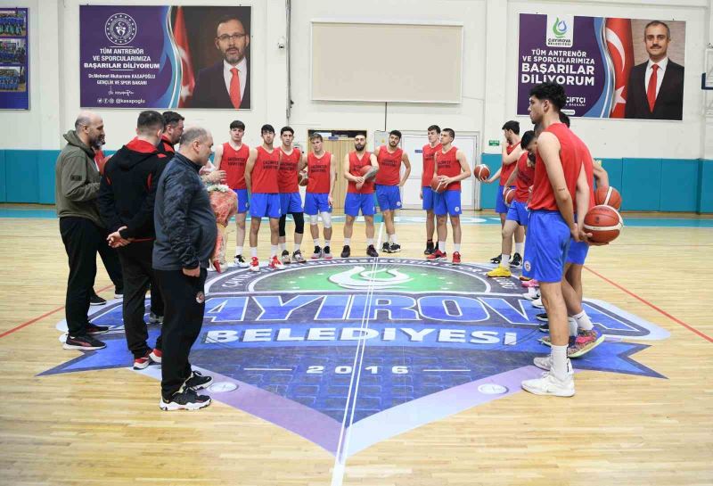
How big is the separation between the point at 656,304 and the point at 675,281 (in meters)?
1.73

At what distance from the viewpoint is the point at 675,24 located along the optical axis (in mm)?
19016

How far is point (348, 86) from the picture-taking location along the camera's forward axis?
1889 centimetres

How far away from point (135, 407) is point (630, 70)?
18.5 metres

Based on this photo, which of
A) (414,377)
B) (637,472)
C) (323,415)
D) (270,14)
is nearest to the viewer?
(637,472)

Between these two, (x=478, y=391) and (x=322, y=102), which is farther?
(x=322, y=102)

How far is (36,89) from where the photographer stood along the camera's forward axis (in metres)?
19.1

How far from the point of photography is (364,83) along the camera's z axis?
18.9 m

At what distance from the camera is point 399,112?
1908cm

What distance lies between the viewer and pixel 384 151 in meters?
11.1

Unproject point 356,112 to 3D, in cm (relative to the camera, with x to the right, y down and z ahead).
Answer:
(-1, -381, 1909)

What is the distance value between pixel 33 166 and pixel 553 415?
62.1ft

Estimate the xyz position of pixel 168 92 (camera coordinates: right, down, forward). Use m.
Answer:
(-5.44, -4.34, 18.83)

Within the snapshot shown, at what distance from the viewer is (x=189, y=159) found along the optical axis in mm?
4039

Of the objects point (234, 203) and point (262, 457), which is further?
point (234, 203)

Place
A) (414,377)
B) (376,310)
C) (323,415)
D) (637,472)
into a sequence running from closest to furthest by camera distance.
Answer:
(637,472)
(323,415)
(414,377)
(376,310)

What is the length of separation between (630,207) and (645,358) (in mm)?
15465

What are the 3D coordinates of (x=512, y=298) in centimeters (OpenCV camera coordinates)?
(174, 62, 729)

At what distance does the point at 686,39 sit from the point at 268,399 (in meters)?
19.4

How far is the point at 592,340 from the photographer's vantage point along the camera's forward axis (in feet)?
17.0

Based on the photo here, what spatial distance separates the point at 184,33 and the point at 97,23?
2618 millimetres

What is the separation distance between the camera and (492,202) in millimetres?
19562
